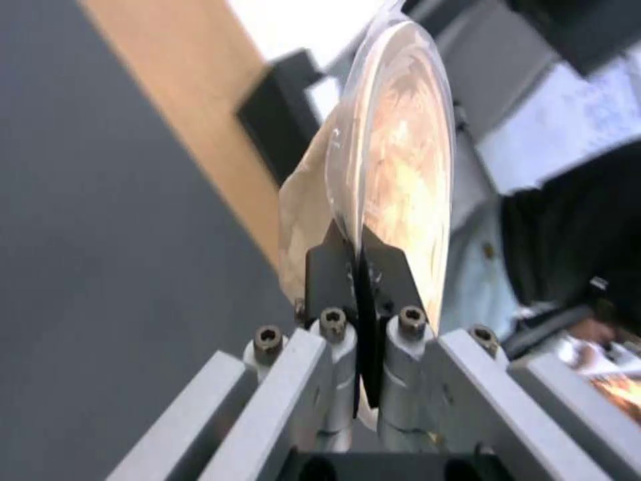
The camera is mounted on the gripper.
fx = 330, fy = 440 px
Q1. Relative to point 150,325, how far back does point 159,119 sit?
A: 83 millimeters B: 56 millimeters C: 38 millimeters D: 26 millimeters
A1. A

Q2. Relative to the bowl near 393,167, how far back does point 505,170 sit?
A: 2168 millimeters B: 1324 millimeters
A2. A

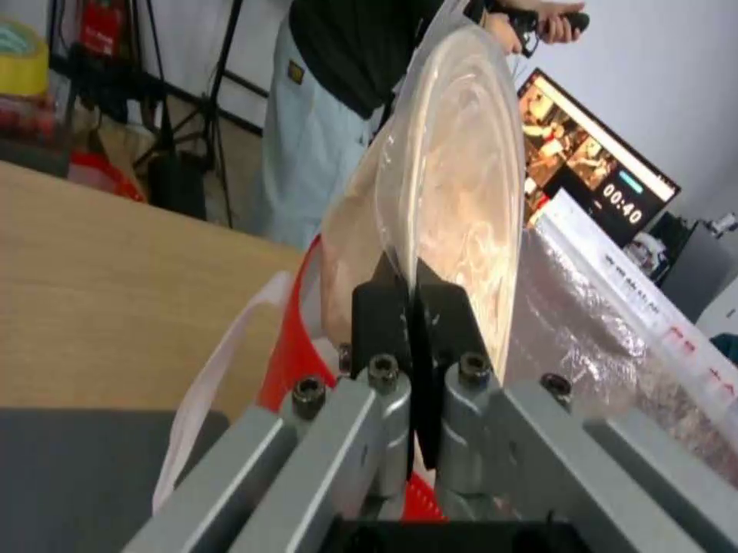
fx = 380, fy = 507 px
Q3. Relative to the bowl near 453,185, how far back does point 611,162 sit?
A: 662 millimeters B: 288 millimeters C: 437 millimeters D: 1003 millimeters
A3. D

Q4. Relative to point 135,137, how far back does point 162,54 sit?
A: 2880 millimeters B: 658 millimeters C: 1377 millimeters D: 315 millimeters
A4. B

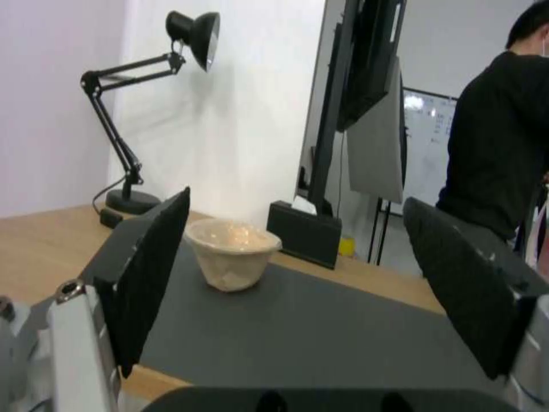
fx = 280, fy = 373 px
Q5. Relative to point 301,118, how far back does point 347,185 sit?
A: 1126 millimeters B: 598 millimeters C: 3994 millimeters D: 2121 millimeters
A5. D

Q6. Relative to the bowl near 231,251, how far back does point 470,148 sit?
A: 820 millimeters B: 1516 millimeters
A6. A

